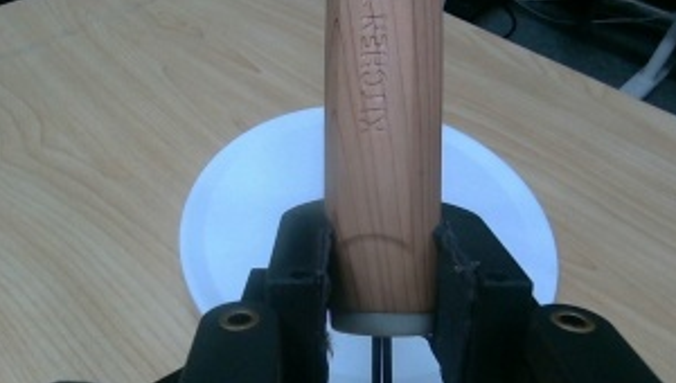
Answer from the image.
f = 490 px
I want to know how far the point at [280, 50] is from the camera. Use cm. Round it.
42
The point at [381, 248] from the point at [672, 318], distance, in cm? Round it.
24
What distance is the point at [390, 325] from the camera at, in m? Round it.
0.09
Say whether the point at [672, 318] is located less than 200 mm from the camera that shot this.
No.
